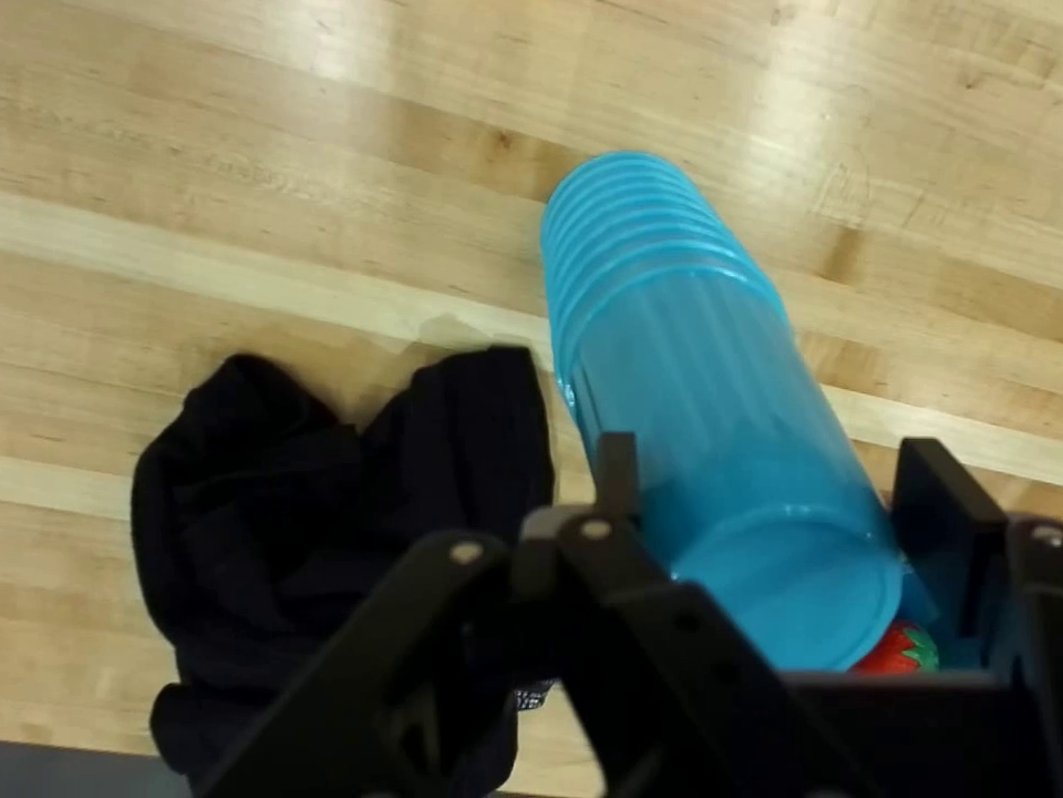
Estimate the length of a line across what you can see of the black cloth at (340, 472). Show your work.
Real span: about 17.5 cm
Opposite edges: (152, 616), (506, 348)
Span in pixels = sqrt((506 - 152)^2 + (616 - 348)^2) = 444 px
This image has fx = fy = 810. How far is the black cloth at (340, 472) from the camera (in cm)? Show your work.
Distance = focal length * real span / span in pixels = 810 * 17.5 / 444 = 31.9 cm
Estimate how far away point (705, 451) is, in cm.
15.9
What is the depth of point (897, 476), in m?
0.167
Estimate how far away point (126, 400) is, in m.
0.373
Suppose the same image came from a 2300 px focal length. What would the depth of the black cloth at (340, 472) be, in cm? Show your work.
Distance = focal length * real span / span in pixels = 2300 * 17.5 / 444 = 90.7 cm
